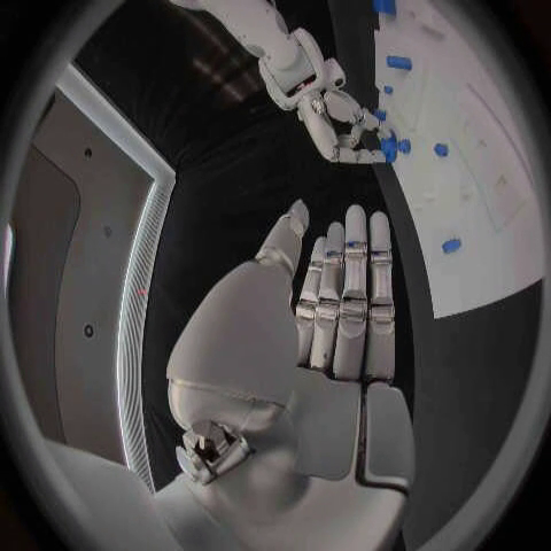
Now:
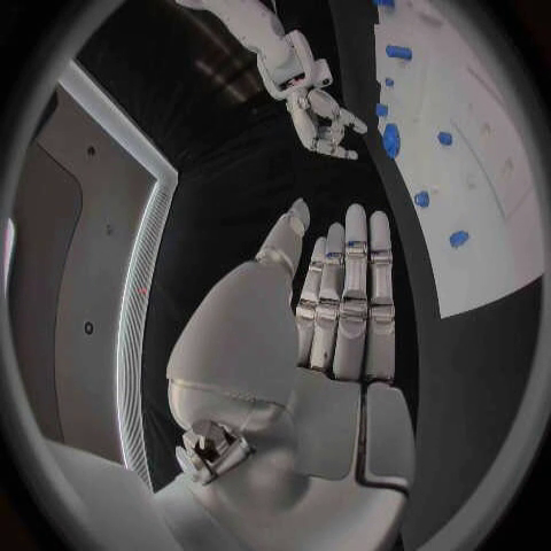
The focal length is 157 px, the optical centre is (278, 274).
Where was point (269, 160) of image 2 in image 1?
[267, 160]
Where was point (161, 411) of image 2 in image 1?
[161, 411]
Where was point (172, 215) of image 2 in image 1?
[170, 215]
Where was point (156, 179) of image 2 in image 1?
[154, 179]
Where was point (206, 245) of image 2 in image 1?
[205, 245]
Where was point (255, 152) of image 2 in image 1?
[253, 151]
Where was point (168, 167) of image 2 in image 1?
[165, 166]
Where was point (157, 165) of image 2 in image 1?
[155, 165]
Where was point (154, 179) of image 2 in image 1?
[151, 179]
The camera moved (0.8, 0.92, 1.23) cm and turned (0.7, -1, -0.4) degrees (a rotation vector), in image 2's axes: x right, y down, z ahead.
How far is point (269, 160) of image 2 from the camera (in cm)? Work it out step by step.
Match in image 1: (267, 160)
Lens distortion: too large to triangulate
Estimated depth ≈ 91.0 cm
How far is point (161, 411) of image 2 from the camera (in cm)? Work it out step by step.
Match in image 1: (161, 411)
Lens distortion: too large to triangulate
Estimated depth ≈ 75.0 cm
